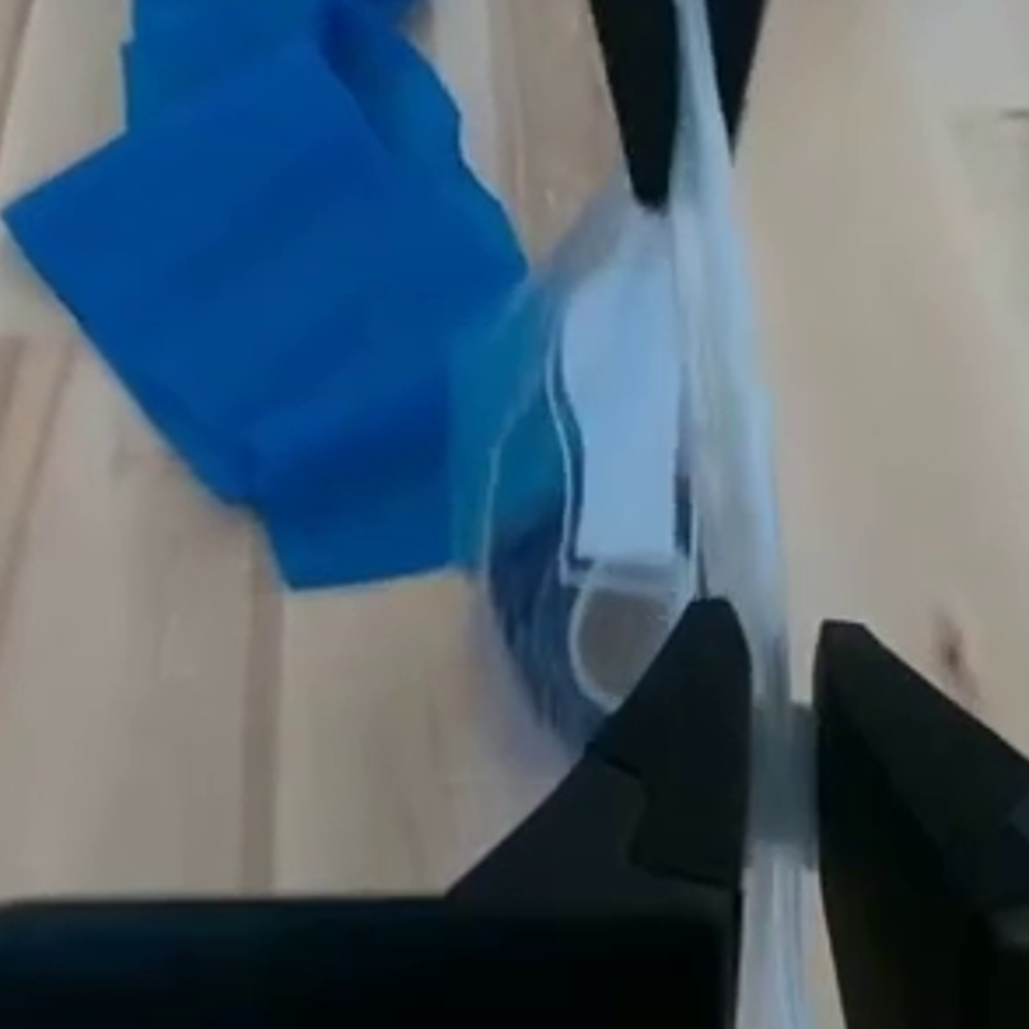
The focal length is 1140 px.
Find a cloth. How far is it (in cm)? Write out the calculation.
Position in the image: (274, 250)
Edge pixels: (12, 208), (498, 208)
Apparent span = 498 - 12 = 486 px
Actual span: about 13.5 cm
Depth = focal length * actual span / apparent span = 1140 * 13.5 / 486 = 31.7 cm
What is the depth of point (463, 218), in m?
0.336
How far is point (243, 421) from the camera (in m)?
0.289
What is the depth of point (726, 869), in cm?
6.1
